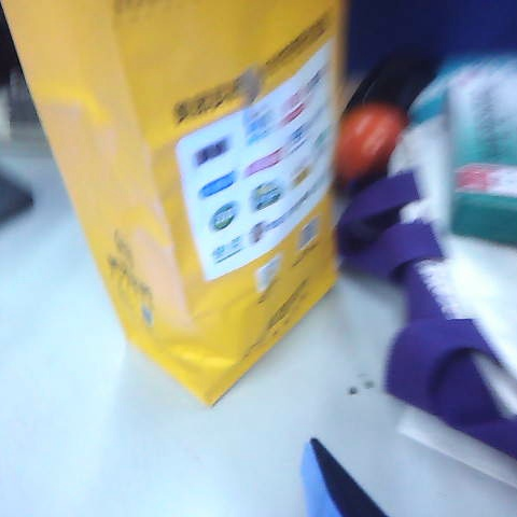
How far is it from the fingertips to the bag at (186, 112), in centimeters? -> 14 cm.
